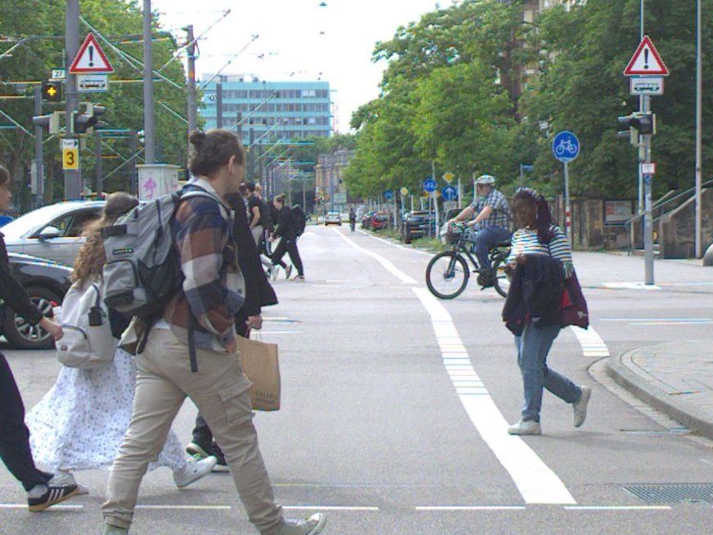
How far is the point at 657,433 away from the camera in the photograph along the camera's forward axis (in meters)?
19.5

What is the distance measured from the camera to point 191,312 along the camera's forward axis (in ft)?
35.3

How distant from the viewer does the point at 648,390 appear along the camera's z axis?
2342 cm

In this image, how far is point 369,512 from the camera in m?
13.5

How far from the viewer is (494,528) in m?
12.8

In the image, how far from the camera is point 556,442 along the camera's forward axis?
18.2m

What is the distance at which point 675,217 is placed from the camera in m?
79.6

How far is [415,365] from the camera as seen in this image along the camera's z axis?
26.2 metres
